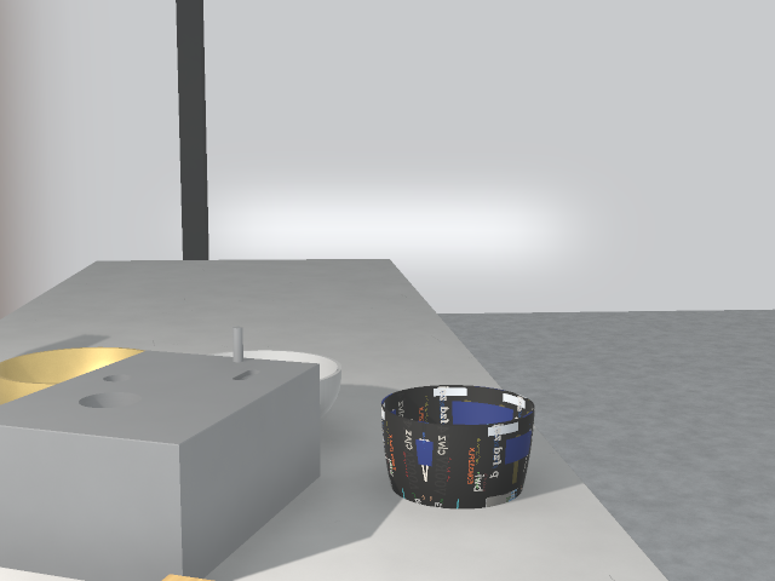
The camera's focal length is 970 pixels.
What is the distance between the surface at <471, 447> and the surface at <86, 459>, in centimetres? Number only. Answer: 21.8
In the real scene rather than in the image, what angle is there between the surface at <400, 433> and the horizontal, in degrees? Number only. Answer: 87
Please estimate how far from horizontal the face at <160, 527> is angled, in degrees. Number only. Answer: 90
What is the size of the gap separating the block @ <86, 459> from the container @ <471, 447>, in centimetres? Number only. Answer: 4.1
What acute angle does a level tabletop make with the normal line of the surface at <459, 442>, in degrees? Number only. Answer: 3
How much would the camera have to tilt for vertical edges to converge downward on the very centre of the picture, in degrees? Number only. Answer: 81
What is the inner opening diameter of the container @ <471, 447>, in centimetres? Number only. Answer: 9.4
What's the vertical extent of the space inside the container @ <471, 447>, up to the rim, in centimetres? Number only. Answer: 4.9
